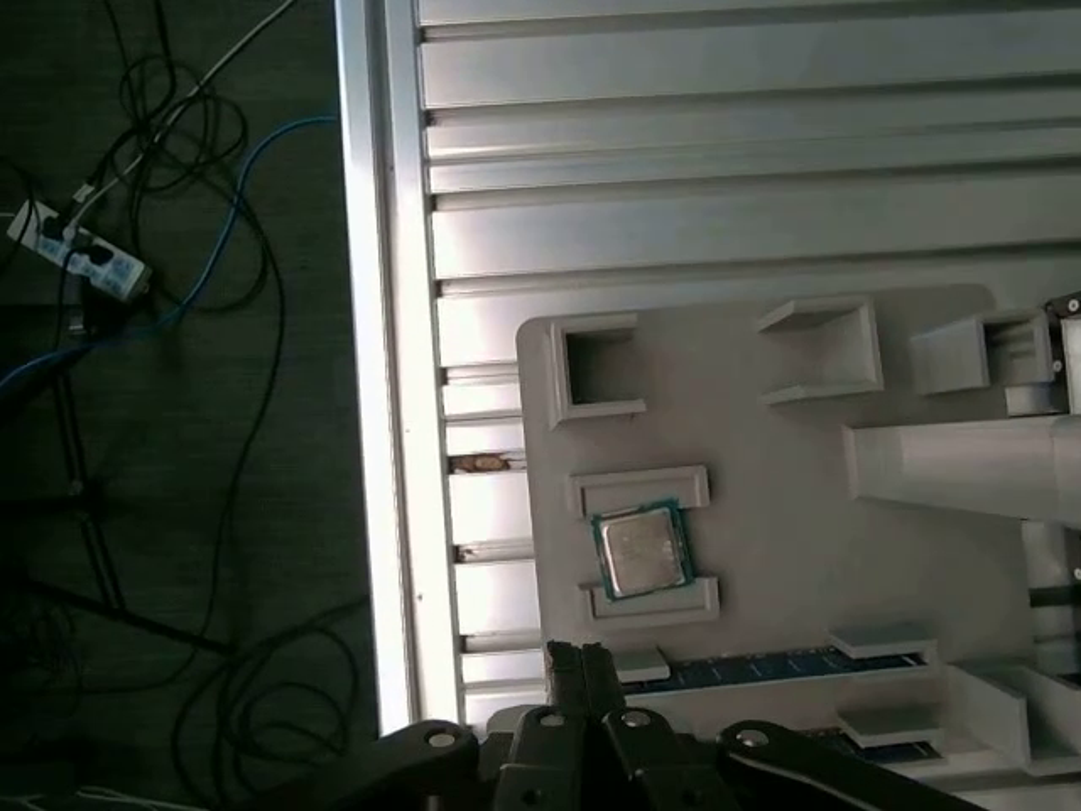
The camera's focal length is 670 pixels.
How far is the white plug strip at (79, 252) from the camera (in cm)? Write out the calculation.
True size ≈ 7.2 cm
Edge pixels: (69, 271), (90, 234)
Size in the image = √((90 - 69)² + (271 - 234)²) = 43 px
Depth = focal length × true size / size in the image = 670 × 7.2 / 43 = 112.2 cm
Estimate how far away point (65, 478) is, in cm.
111.3
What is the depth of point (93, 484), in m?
1.133
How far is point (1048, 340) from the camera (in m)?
0.262
